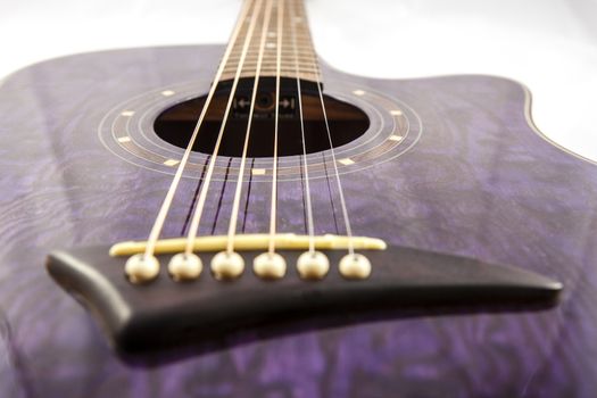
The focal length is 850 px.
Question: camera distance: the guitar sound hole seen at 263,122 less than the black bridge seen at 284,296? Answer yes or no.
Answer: No

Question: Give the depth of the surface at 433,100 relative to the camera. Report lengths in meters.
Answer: Approx. 0.36 m

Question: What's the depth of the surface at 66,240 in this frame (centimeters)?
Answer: Approx. 26 cm

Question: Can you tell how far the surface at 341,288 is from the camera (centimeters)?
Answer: Approx. 23 cm

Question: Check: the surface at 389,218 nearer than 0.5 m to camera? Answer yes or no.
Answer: Yes

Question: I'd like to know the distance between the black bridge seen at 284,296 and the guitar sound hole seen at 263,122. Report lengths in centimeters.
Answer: Approx. 17 cm

